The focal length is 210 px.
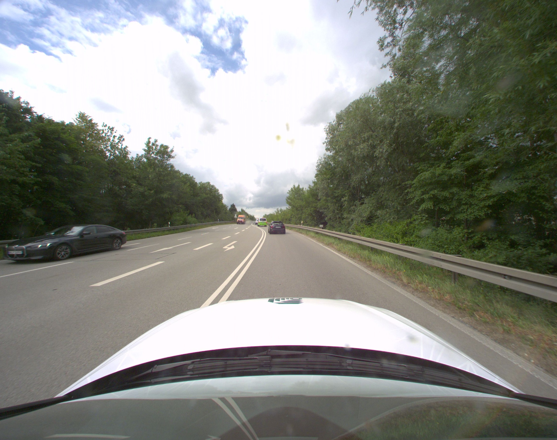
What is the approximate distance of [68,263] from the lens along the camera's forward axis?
791cm

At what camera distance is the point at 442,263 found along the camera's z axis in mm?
4345

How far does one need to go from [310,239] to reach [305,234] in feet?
17.7

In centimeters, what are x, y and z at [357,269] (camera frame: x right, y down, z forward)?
(220, 147, 616)

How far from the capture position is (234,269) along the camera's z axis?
6.35 metres

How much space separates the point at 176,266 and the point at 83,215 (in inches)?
931

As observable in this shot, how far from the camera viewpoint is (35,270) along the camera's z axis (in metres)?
6.77

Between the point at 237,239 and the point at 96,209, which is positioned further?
the point at 96,209

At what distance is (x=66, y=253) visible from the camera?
9.12 meters

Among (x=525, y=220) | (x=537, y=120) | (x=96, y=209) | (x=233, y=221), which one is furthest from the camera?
(x=233, y=221)

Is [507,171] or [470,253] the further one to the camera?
[507,171]

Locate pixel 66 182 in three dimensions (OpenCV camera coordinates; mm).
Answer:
(-18327, -2997, 17701)

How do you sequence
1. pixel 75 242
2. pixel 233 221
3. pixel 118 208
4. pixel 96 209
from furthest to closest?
1. pixel 233 221
2. pixel 118 208
3. pixel 96 209
4. pixel 75 242

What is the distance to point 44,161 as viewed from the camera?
51.8 feet

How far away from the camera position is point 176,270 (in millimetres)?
6365

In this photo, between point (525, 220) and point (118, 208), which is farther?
point (118, 208)

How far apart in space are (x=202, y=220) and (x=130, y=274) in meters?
41.2

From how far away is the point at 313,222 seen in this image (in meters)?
26.8

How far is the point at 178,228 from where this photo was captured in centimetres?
2795

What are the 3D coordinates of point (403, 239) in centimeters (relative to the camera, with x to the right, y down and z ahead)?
(588, 97, 1007)

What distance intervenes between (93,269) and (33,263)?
3745mm

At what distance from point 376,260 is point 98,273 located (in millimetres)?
8507

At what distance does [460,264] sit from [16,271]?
12308 mm
